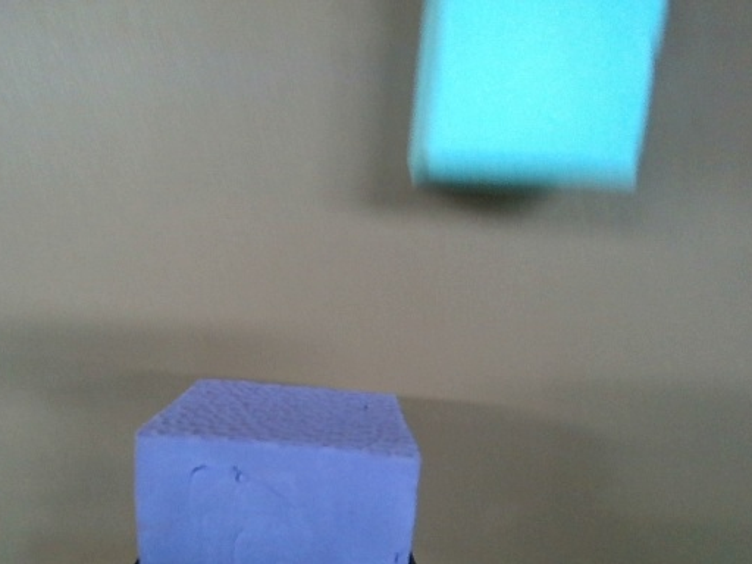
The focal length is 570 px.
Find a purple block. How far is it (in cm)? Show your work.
Pixel: (278, 491)
Edges: (140, 542), (410, 542)
Span in pixels = 410 − 140 = 270 px
True span ≈ 5.4 cm
Distance = focal length × true span / span in pixels = 570 × 5.4 / 270 = 11.4 cm
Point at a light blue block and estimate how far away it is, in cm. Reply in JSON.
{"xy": [533, 91], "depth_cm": 15.4}
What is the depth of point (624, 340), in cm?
22.1
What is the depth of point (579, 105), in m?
0.154
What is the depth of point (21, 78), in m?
0.218
